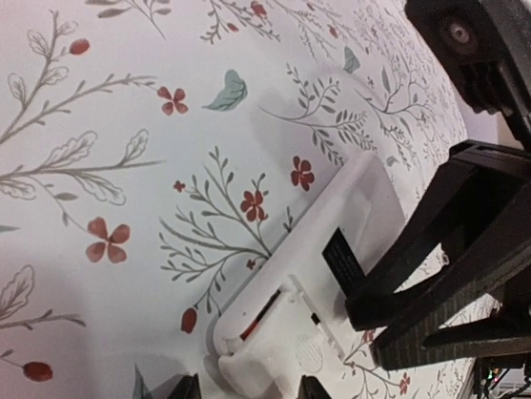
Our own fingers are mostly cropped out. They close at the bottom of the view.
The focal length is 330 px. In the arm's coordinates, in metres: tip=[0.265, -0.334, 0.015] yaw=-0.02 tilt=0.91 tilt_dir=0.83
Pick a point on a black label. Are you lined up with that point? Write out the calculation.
Black label: pixel (337, 253)
Where the gripper would land, going straight down: (249, 392)
Error right in the picture ≈ 0.043 m
Error up in the picture ≈ 0.047 m
Picture right, in the arm's axes = (cos(yaw), sin(yaw)) = (cos(-0.02), sin(-0.02)) = (1.000, -0.020)
Picture up, in the arm's axes = (-sin(yaw), cos(yaw)) = (0.020, 1.000)
Move = error right × picture right + error up × picture up = 0.043 × (1.000, -0.020) + 0.047 × (0.020, 1.000) = (0.044, 0.046) m
Target = tip + move = (0.265, -0.334) + (0.044, 0.046) = (0.309, -0.288) m
Distance to move = √(0.044² + 0.046²) = 0.064 m
Lined up (within 0.02 m)? 0.064 ≥ 0.02, so no
